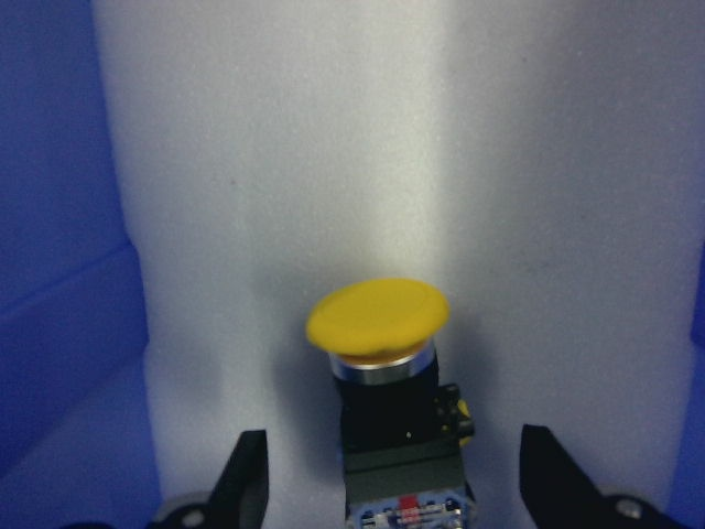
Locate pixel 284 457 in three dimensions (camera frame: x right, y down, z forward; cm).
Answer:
(-2.4, 6.6, 17.5)

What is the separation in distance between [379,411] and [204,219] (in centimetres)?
7.6

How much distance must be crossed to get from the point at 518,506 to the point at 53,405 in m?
0.150

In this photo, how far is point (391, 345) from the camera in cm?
13.2

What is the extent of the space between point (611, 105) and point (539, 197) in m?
0.032

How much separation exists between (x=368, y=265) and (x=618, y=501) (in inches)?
3.46

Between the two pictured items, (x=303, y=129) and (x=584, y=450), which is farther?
(x=584, y=450)

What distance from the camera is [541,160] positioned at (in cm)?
14.9

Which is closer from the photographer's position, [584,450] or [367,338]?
[367,338]

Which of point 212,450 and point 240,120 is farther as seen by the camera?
point 212,450

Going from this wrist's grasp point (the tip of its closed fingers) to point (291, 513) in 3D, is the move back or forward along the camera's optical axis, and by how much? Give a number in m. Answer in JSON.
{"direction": "forward", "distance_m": 0.021}

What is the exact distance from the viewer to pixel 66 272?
0.128 m

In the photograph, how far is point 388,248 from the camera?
0.157m

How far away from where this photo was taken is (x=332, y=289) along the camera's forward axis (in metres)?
0.160

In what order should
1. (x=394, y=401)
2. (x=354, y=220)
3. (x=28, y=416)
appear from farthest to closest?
(x=354, y=220), (x=394, y=401), (x=28, y=416)

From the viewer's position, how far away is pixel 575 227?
0.154 meters

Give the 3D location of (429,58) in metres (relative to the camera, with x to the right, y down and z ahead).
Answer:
(0.021, -0.058, 0.144)

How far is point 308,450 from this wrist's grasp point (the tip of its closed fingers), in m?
0.031

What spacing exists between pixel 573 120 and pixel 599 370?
7.9cm

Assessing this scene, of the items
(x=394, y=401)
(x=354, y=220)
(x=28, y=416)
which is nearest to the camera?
(x=28, y=416)

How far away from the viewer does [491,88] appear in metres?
0.145

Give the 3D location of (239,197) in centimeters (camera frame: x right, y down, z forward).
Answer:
(-3.5, -2.0, 15.4)

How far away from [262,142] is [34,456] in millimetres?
98

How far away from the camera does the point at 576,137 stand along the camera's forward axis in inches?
5.80

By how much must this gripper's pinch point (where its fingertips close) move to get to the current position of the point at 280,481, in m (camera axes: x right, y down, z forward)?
(-0.038, 0.018, 0.018)

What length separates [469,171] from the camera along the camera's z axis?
151mm

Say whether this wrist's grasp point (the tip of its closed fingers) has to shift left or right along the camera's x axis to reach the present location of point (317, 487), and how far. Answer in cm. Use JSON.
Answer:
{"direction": "left", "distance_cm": 2.5}
